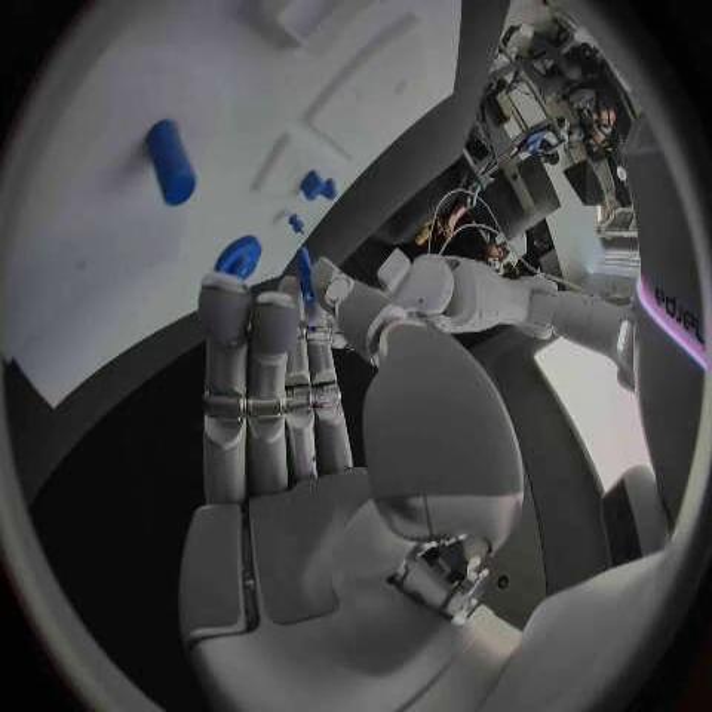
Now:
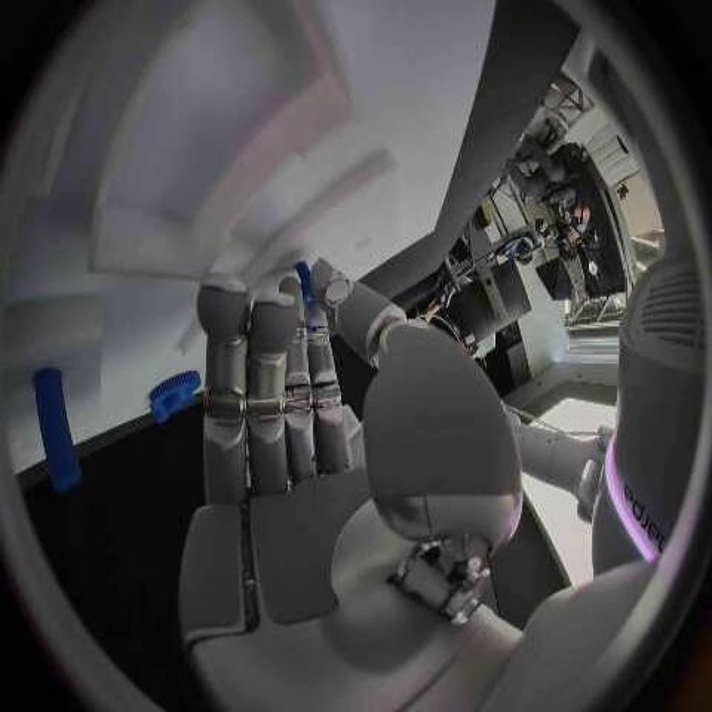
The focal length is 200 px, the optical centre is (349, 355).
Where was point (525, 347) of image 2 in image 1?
[558, 257]
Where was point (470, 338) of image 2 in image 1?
[501, 238]
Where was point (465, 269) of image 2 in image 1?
[488, 166]
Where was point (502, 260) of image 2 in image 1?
[525, 155]
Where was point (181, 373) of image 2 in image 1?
[245, 237]
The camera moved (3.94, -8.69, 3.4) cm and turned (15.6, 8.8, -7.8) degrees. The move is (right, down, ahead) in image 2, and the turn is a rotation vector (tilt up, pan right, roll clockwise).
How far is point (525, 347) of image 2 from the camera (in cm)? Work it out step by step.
Same point in image 1: (558, 257)
Lens distortion: too large to triangulate
Depth ≈ 268.8 cm
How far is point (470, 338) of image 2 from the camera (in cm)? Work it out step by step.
Same point in image 1: (501, 238)
Lens distortion: too large to triangulate
Depth ≈ 116.2 cm
